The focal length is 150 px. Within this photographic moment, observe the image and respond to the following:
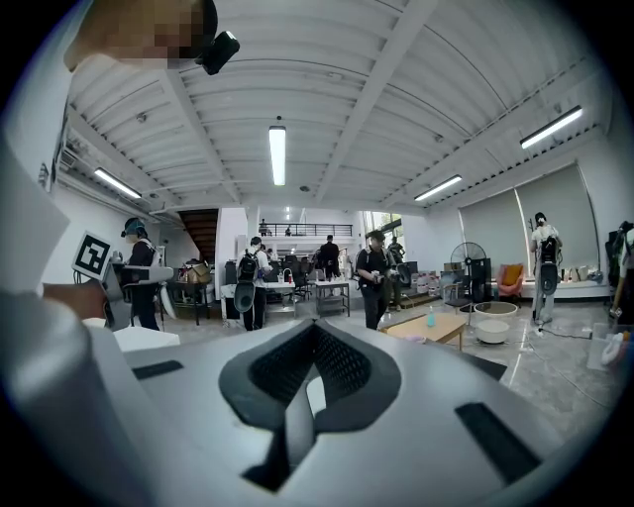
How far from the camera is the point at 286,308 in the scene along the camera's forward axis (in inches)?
124.08

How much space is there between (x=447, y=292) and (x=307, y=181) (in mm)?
4250

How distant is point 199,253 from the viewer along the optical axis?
4.476 metres

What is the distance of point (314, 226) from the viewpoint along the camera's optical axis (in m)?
5.472

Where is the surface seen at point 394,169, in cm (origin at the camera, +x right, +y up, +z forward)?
(150.6, 151.8, 249.5)

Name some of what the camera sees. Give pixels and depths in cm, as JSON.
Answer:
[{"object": "wooden table", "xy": [441, 330], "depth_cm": 110.1}]

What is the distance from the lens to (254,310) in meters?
2.281

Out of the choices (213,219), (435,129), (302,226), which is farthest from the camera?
(302,226)

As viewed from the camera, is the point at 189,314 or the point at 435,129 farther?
the point at 189,314

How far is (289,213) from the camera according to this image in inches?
198.18

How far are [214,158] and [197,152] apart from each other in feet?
1.094

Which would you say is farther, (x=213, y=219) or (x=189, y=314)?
(x=213, y=219)

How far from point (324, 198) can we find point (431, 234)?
366.1 cm

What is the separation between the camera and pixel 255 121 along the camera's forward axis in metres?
1.426

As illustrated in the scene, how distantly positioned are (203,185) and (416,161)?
4292 millimetres

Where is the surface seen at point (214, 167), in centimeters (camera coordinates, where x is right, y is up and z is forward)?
(-162.3, 128.6, 193.9)

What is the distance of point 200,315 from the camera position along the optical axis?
275.1 cm

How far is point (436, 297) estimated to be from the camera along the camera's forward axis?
3336 mm
